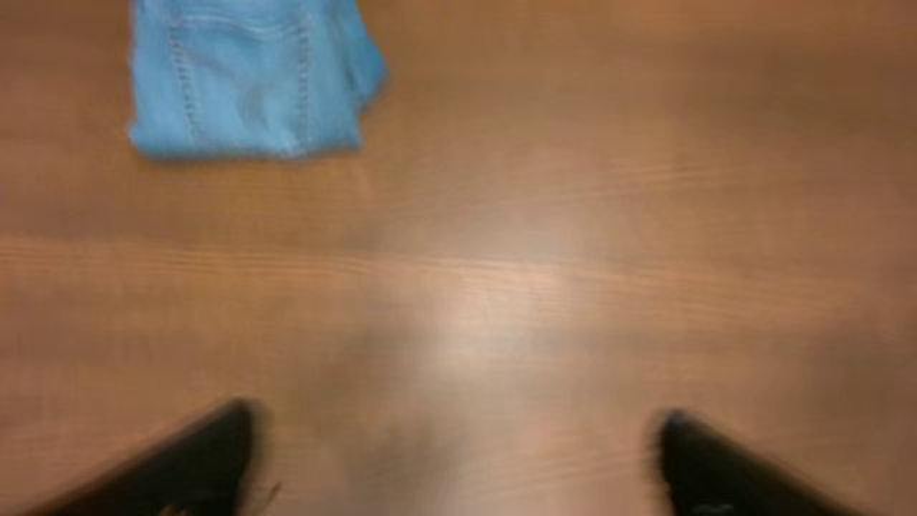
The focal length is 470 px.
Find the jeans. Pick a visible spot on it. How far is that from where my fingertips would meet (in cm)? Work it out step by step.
Where the fingertips would meet: pixel (455, 424), depth ≈ 9.5 cm
Jeans: pixel (260, 70), depth ≈ 45.3 cm
Ahead = object depth - fingertip depth = 45.3 - 9.5 = 35.8 cm
Right of the fingertips ≈ -19.5 cm
Down from the fingertips ≈ -21.8 cm
Distance = √(ahead² + right² + down²) = √(35.8² + (-19.5)² + (-21.8)²) = 46.2 cm
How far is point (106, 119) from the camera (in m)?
0.472
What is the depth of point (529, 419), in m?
0.444
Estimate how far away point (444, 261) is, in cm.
47.0
